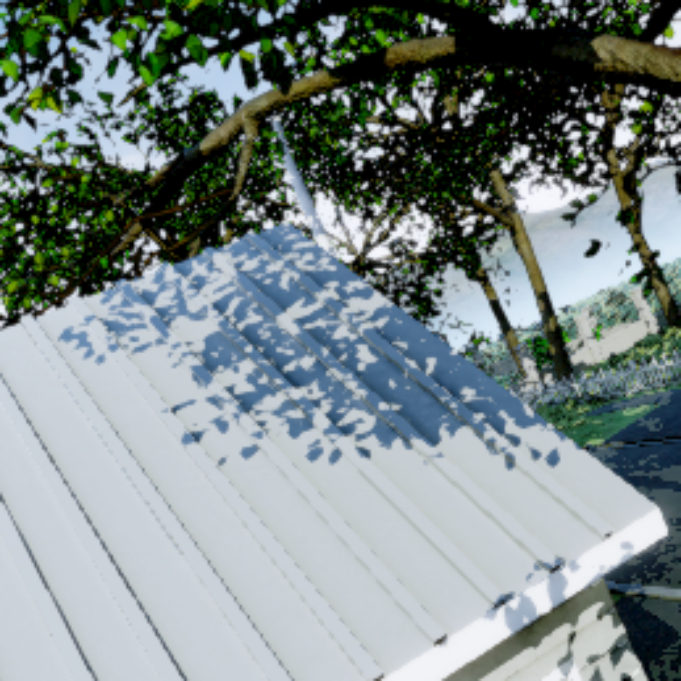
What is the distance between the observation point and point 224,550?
552 cm

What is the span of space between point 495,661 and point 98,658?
104 inches

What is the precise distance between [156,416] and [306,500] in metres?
1.54

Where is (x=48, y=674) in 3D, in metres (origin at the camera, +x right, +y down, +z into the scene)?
(-1.77, 2.03, 4.79)

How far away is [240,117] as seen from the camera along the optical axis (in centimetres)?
983

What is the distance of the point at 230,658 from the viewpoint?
4.85 meters

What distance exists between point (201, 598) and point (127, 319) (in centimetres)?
324

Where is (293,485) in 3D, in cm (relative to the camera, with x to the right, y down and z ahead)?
(-35, 107, 595)

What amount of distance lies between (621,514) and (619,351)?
33.0 metres

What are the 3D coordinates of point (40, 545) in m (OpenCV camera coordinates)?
(-2.08, 1.44, 5.59)

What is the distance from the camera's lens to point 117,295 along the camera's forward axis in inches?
314

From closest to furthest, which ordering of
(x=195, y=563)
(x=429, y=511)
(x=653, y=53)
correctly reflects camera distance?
1. (x=195, y=563)
2. (x=429, y=511)
3. (x=653, y=53)

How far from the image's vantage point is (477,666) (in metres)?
5.51

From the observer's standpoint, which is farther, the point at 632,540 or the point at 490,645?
the point at 632,540

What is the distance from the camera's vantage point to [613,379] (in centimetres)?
2883

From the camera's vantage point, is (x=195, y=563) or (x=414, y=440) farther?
(x=414, y=440)

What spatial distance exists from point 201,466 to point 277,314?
6.35 ft

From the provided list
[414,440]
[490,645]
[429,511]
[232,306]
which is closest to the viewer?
[490,645]

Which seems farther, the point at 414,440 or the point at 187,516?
the point at 414,440

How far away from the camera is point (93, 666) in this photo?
4826mm

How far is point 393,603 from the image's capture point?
5152 millimetres

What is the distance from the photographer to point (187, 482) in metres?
6.04

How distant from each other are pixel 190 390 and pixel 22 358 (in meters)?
1.62
